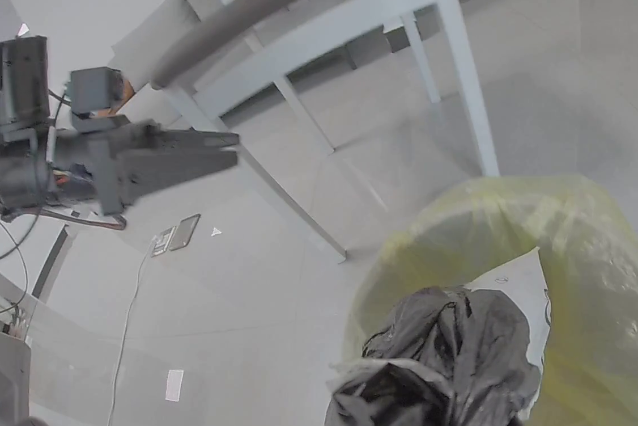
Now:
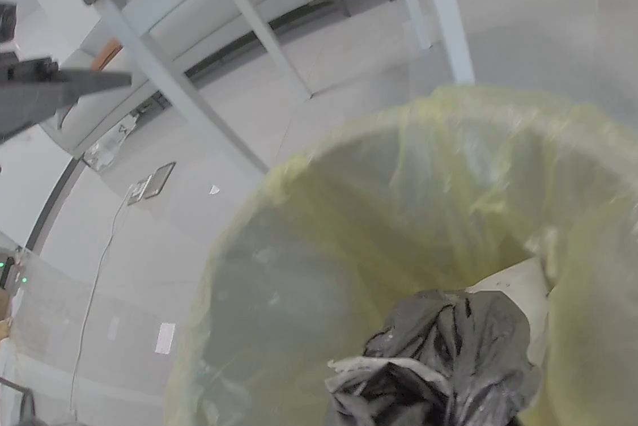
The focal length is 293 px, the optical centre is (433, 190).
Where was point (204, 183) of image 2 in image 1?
[237, 229]
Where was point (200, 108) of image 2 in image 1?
[256, 165]
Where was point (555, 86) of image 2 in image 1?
[550, 131]
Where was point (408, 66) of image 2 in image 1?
[422, 120]
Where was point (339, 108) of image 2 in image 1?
[364, 159]
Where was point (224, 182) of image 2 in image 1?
[258, 228]
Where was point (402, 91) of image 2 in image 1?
[419, 142]
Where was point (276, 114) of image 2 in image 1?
[304, 165]
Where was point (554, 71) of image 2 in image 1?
[548, 118]
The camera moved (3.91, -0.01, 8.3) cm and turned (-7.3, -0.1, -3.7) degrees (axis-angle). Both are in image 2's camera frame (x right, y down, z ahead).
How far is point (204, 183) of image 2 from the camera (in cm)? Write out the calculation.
In image 1: (237, 229)
Lens distortion: too large to triangulate
Depth by eye ≈ 58.1 cm
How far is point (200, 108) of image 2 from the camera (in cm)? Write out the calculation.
In image 1: (256, 165)
Lens distortion: too large to triangulate
Depth by eye ≈ 31.3 cm
